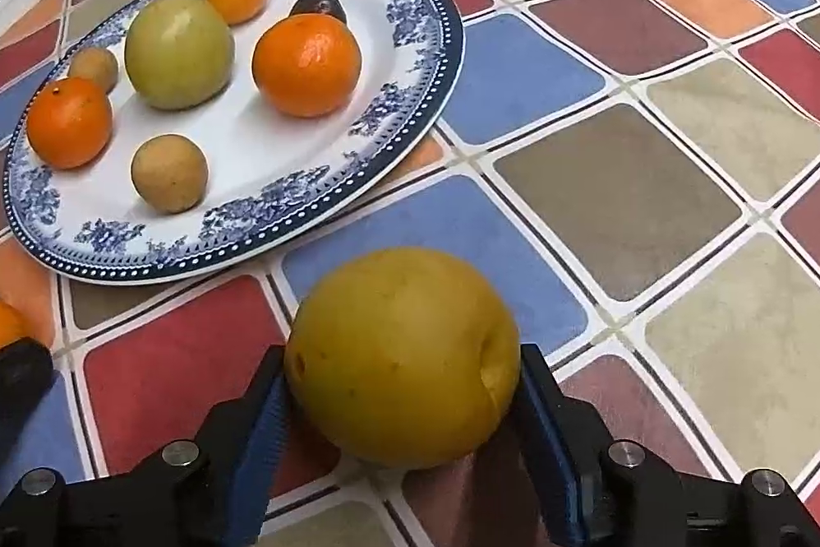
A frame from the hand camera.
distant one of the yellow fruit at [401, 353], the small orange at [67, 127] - The small orange
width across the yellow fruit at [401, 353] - 4.7cm
